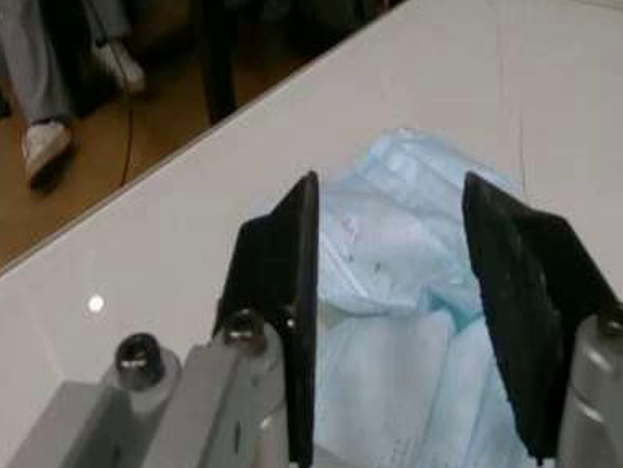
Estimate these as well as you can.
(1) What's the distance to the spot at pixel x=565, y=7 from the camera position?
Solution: Maybe 32.5cm.
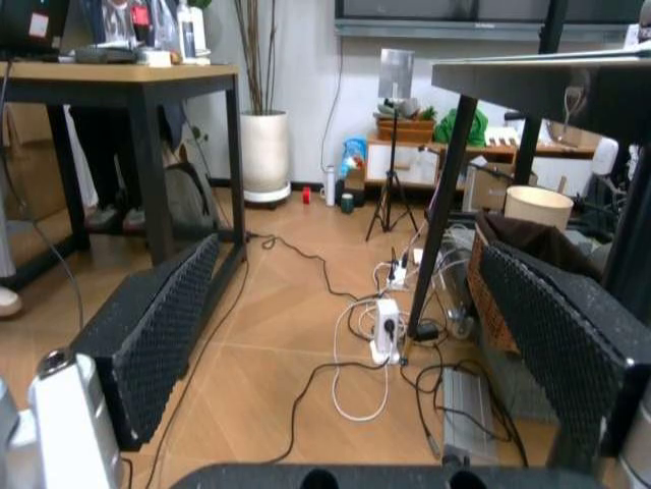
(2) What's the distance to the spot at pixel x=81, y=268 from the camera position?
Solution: Maybe 165.7cm.
